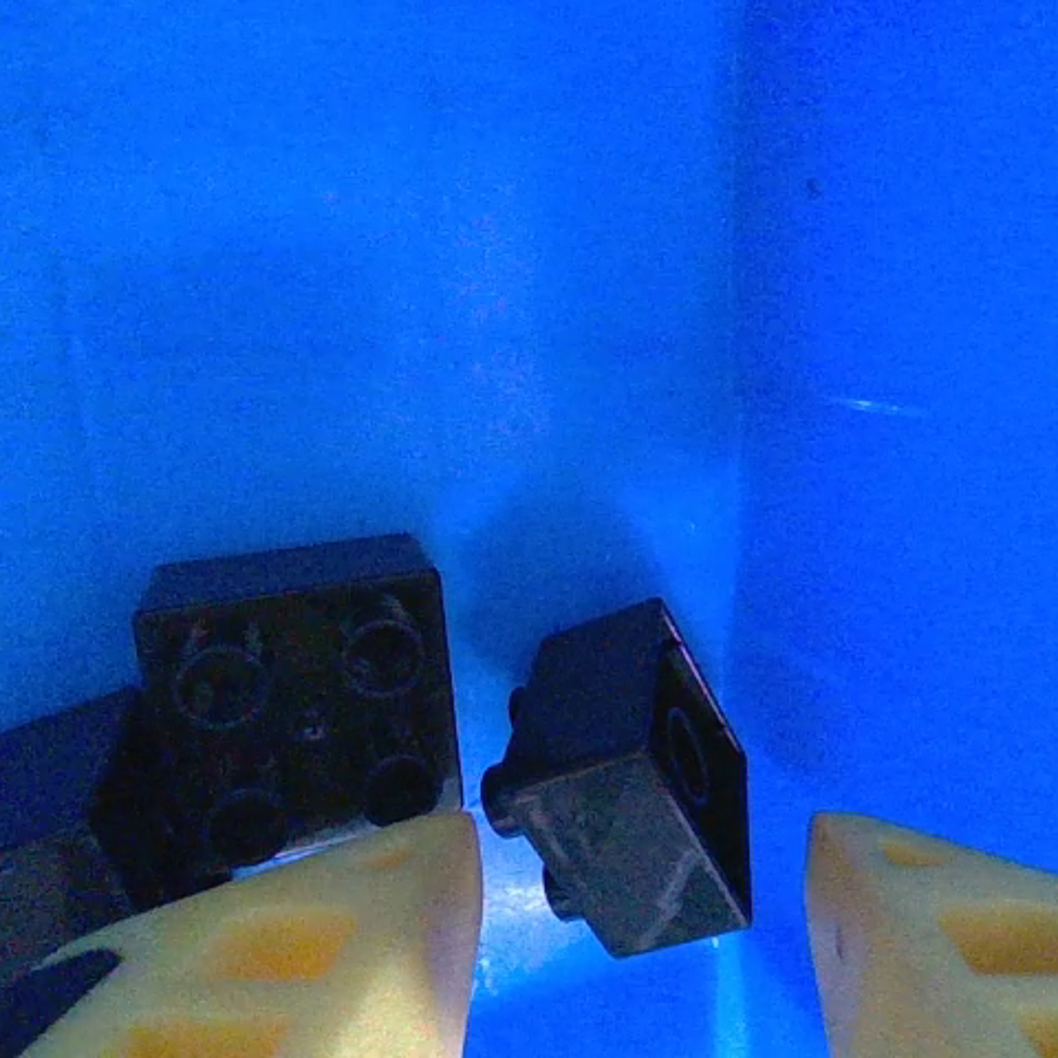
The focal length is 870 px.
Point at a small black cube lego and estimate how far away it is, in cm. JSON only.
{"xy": [622, 776], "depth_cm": 9.5}
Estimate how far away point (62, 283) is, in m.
0.092
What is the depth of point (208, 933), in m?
0.066
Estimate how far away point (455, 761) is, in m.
0.106
